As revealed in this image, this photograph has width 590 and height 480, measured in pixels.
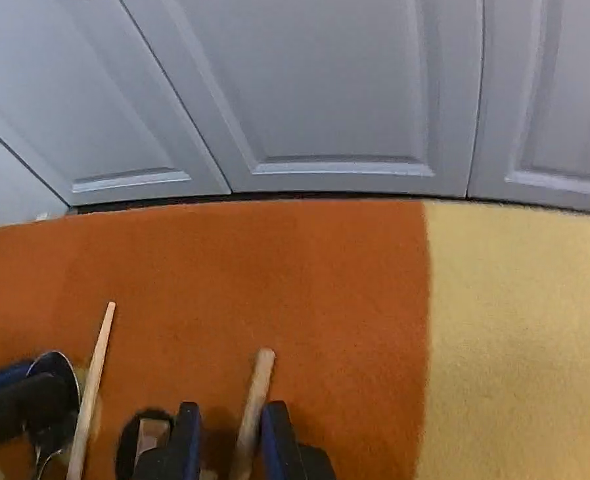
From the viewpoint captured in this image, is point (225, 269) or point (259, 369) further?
point (225, 269)

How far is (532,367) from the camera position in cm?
10.9

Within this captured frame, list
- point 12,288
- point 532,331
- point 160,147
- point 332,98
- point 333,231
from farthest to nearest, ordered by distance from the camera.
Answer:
point 160,147, point 332,98, point 12,288, point 333,231, point 532,331

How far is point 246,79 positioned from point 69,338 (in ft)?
1.616

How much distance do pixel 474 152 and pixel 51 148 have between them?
794 mm

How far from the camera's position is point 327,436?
0.112 meters

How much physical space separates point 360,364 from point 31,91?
2.406ft

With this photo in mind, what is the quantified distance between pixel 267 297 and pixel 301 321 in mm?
16

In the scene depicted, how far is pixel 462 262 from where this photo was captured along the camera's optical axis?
5.28 inches

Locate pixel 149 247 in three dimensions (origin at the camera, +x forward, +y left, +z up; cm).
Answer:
(16.9, 6.3, -0.2)

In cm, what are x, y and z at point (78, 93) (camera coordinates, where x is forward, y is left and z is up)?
(59.3, 35.2, 26.8)

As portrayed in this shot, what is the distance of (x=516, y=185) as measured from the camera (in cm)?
62.8

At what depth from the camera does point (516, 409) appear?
4.07 inches

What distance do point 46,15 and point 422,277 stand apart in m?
0.612

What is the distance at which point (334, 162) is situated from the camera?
27.10 inches

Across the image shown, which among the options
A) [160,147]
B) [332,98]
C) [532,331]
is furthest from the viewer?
[160,147]

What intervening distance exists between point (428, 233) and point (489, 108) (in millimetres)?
484

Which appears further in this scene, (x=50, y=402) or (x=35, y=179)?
(x=35, y=179)

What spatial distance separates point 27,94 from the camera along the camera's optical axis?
0.588 meters

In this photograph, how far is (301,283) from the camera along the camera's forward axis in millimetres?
143

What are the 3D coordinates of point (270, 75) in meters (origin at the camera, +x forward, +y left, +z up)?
(0.548, 0.027, 0.237)

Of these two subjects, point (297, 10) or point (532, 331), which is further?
point (297, 10)

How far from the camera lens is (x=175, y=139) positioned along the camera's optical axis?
2.256 ft
